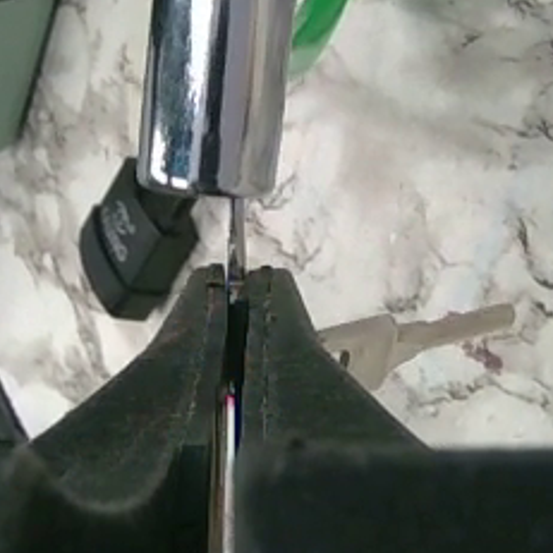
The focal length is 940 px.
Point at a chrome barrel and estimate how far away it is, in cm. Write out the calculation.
Pixel: (211, 56)
Endpoints: (150, 55), (283, 69)
Size in pixels = sqrt((283 - 150)^2 + (69 - 55)^2) = 134 px
Physical size: about 2.0 cm
Depth = focal length * physical size / size in pixels = 940 * 2.0 / 134 = 14.0 cm
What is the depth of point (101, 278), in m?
0.404
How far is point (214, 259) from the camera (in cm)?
38.6
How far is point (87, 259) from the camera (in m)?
0.413
